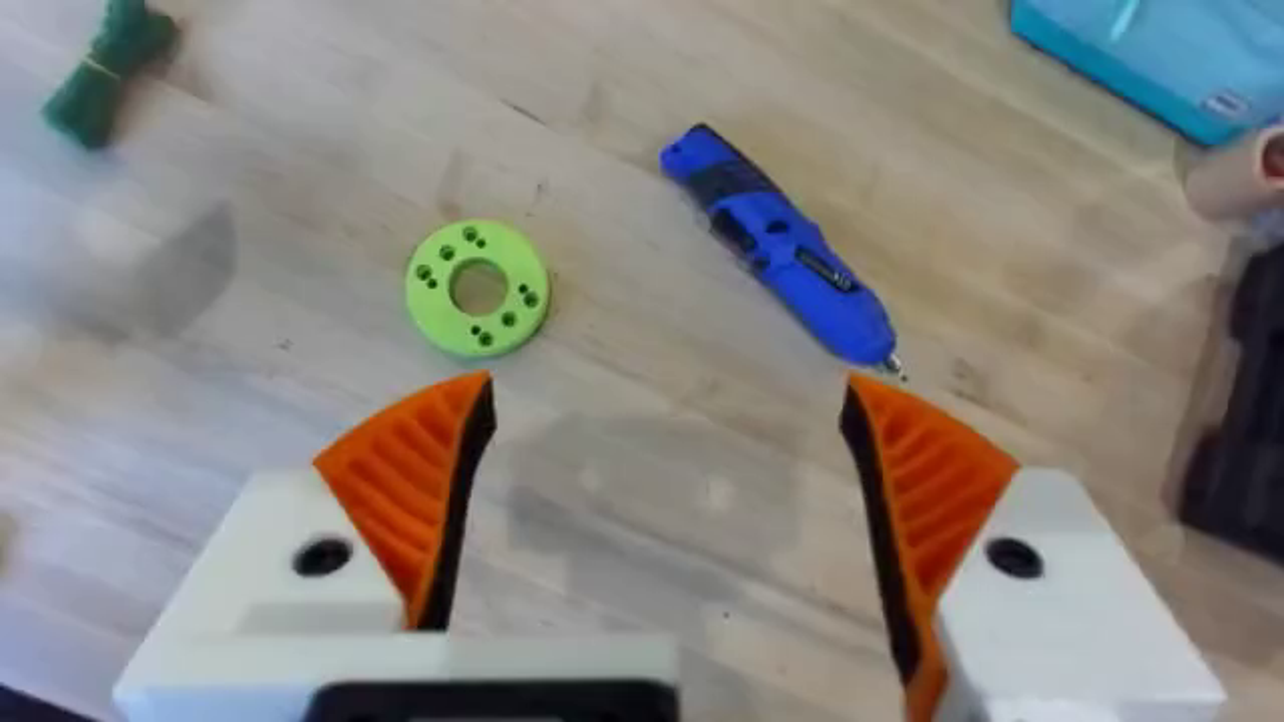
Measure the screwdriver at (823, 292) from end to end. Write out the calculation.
Physical size: about 24.2 cm
Endpoints: (678, 137), (905, 380)
Size in pixels = sqrt((905 - 678)^2 + (380 - 137)^2) = 333 px
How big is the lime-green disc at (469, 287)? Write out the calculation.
Physical size: about 9.1 cm
Endpoints: (406, 287), (548, 287)
Size in pixels = 548 - 406 = 142 px
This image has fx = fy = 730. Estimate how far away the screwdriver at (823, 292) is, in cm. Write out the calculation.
Distance = focal length * physical size / size in pixels = 730 * 24.2 / 333 = 53.1 cm
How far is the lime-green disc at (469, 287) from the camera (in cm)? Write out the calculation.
Distance = focal length * physical size / size in pixels = 730 * 9.1 / 142 = 46.8 cm
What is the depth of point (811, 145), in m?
0.55
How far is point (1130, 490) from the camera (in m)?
0.56
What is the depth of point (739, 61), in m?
0.54
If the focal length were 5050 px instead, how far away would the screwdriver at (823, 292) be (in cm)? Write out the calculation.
Distance = focal length * physical size / size in pixels = 5050 * 24.2 / 333 = 367.0 cm
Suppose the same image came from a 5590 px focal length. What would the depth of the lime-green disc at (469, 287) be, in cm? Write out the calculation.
Distance = focal length * physical size / size in pixels = 5590 * 9.1 / 142 = 358.2 cm
